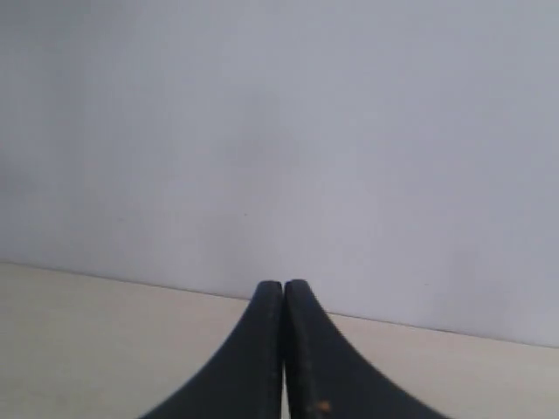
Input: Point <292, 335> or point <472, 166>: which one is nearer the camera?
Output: point <292, 335>
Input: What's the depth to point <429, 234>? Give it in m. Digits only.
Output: 0.638
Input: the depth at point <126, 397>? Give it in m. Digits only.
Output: 0.558
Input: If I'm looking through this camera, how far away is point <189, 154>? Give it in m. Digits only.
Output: 0.694
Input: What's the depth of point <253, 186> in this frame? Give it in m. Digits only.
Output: 0.685
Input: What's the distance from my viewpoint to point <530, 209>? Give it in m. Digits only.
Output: 0.585
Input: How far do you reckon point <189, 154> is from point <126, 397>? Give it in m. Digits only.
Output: 0.357
